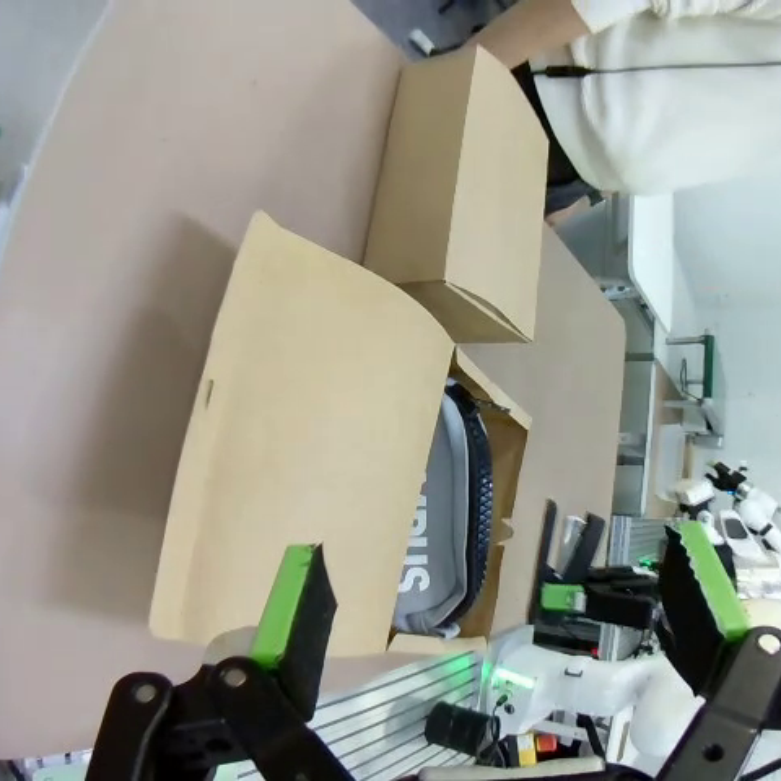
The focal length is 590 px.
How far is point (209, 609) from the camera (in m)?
0.263
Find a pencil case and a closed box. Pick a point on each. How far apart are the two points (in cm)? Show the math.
Pencil case: at (449, 519), depth ≈ 48.5 cm
Closed box: at (467, 179), depth ≈ 46.3 cm
Gap in the image plane ≈ 28.1 cm
Depth gap = 48.5 - 46.3 = 2.2 cm
Total distance = √(gap in the image plane² + depth gap²) = √(28.1² + 2.2²) = 28.2 cm
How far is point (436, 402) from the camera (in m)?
0.443
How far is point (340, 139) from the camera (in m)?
0.452
